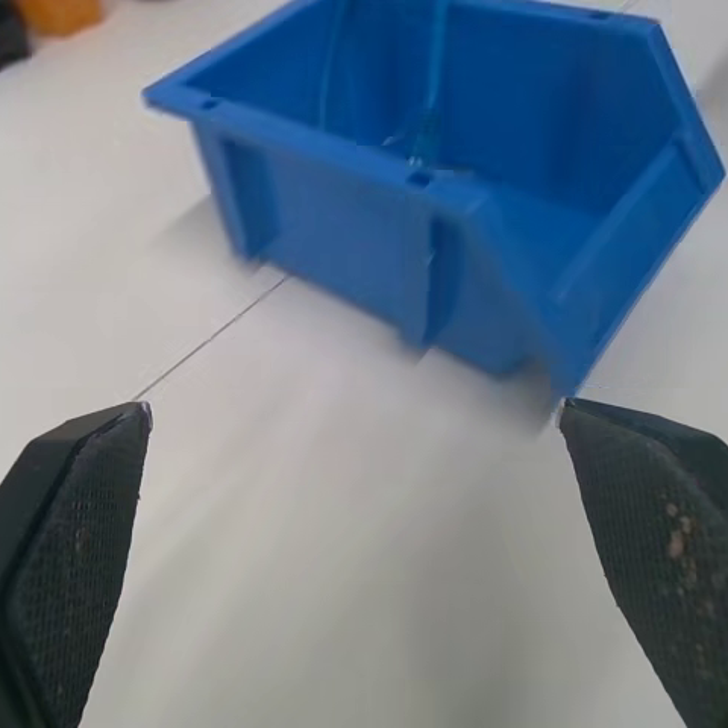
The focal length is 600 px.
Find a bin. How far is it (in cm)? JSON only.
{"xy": [508, 243], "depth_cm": 16.6}
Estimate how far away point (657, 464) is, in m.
0.074
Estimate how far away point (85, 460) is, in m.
0.076
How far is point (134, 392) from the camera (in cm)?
25.2
